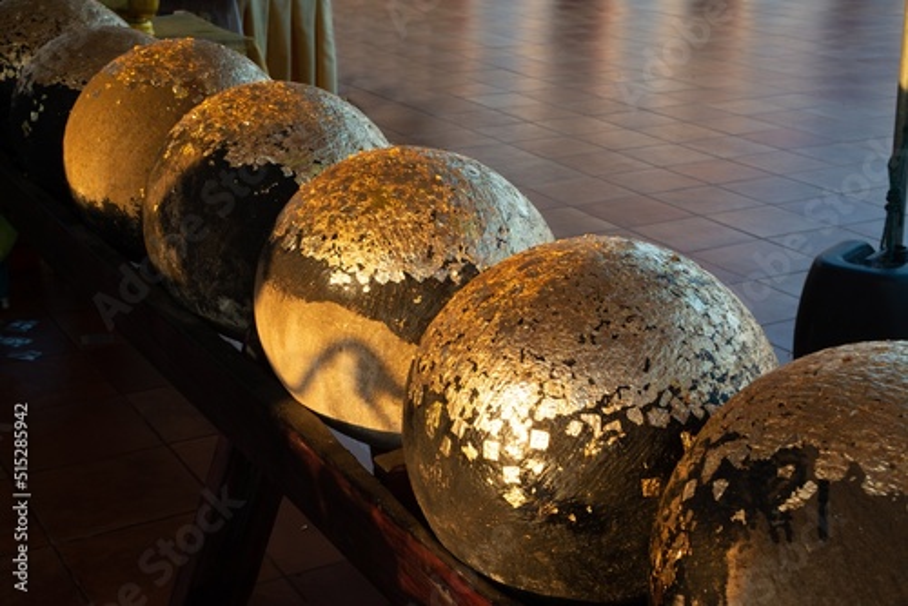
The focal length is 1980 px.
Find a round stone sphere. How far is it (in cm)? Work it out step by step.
Pixel: (378, 274)
Opposite edges: (291, 390), (469, 158)
Size in the image = √((469 - 291)² + (390 - 158)²) = 292 px
True size ≈ 39.0 cm
Distance = focal length × true size / size in the image = 1980 × 39.0 / 292 = 264.5 cm
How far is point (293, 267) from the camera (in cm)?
268.0
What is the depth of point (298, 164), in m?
2.940
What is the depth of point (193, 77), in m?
3.232
